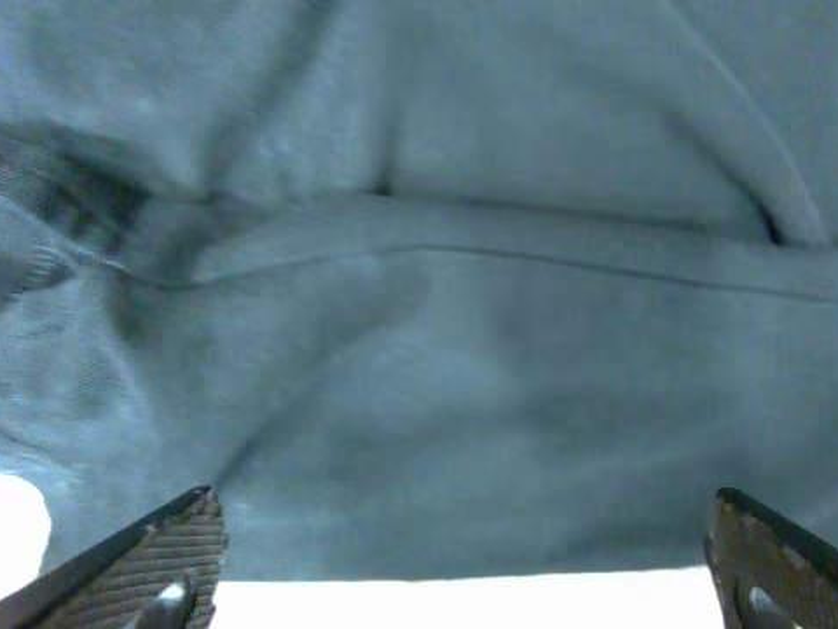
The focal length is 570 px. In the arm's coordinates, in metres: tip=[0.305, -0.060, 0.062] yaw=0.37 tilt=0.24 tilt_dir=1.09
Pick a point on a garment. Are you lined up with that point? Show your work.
Garment: at (564, 261)
Where the gripper would land: (421, 353)
Gap right in the picture ≈ 0.042 m
Gap up in the picture ≈ 0.026 m
Picture right, in the arm's axes = (cos(yaw), sin(yaw)) = (cos(0.37), sin(0.37)) = (0.932, 0.362)
Picture up, in the arm's axes = (-sin(yaw), cos(yaw)) = (-0.362, 0.932)
Move = gap right × picture right + gap up × picture up = 0.042 × (0.932, 0.362) + 0.026 × (-0.362, 0.932) = (0.030, 0.039) m
New position = tip + move = (0.305, -0.060) + (0.030, 0.039) = (0.335, -0.021) m
Length of the move = √(0.030² + 0.039²) = 0.049 m
Lined up (within 0.02 m)? 0.049 ≥ 0.02, so no
